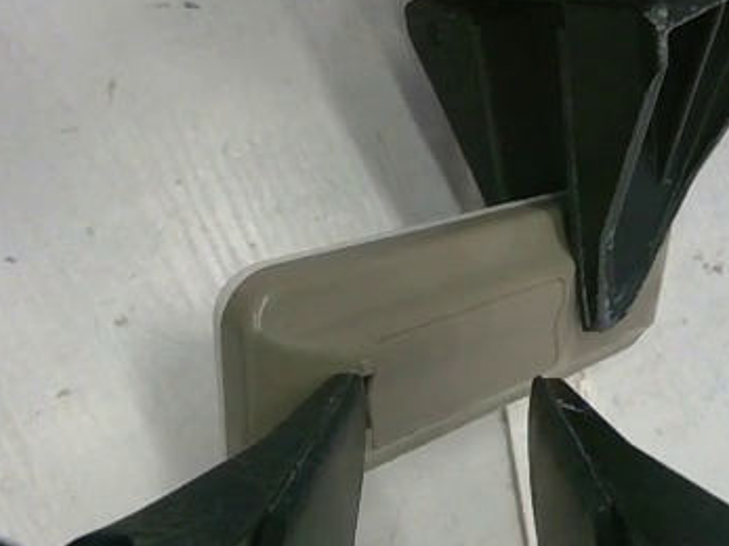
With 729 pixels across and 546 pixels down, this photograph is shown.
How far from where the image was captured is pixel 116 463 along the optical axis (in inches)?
8.21

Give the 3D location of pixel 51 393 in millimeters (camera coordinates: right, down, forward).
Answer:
(-74, 29, 207)

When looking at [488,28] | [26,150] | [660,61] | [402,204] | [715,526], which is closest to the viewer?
[715,526]

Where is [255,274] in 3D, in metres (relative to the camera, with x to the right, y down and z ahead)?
(-0.018, 0.000, 0.147)

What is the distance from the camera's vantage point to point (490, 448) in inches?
9.24

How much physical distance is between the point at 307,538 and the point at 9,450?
0.136 meters

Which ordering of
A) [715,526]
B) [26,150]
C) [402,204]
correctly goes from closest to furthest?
[715,526], [26,150], [402,204]

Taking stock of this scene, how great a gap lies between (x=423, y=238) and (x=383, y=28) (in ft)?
0.336

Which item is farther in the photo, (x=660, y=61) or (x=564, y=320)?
(x=564, y=320)

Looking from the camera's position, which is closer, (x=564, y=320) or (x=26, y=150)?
(x=564, y=320)

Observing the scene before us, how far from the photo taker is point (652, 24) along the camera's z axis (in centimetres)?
14.2

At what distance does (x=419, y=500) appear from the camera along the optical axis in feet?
0.745

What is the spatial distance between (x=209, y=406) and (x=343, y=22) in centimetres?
11.5

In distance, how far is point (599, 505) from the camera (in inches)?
3.30

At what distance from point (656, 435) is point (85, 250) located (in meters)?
0.174

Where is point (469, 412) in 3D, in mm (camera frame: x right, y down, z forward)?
(23, 30, 175)

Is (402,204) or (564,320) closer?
(564,320)

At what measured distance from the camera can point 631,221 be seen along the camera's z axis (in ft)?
0.595

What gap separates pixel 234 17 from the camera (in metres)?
0.234

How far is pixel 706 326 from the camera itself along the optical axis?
0.262 meters

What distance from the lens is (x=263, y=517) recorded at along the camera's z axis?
8.4cm

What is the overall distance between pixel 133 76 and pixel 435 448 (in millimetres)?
128
